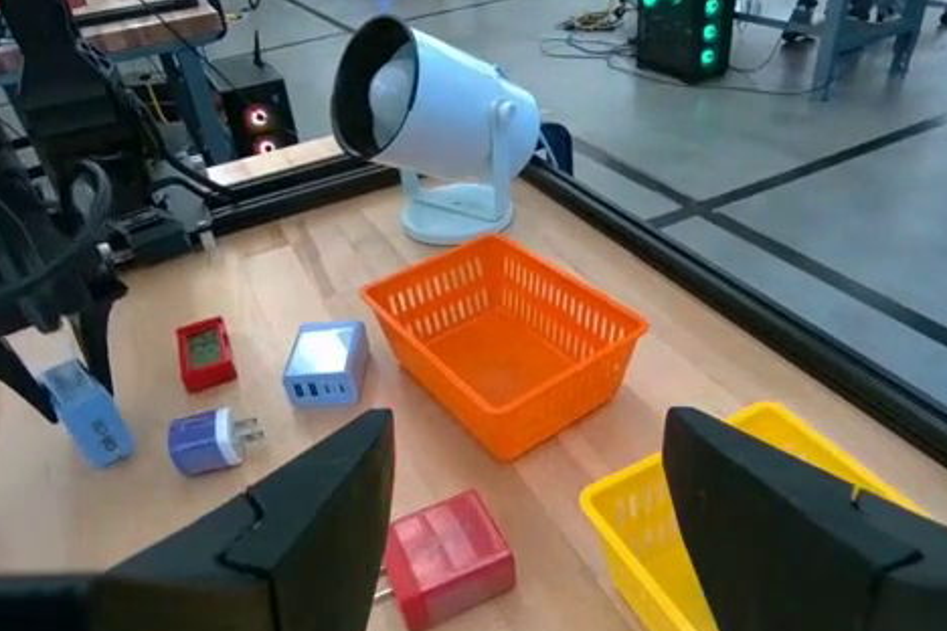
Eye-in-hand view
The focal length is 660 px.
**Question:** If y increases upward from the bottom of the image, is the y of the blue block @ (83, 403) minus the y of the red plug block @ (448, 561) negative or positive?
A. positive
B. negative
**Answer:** A

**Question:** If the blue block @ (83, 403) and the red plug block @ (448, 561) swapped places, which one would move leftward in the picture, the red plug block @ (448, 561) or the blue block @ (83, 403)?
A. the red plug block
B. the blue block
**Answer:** A

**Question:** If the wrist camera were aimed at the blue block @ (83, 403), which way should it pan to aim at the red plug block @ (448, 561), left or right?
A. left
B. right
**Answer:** B

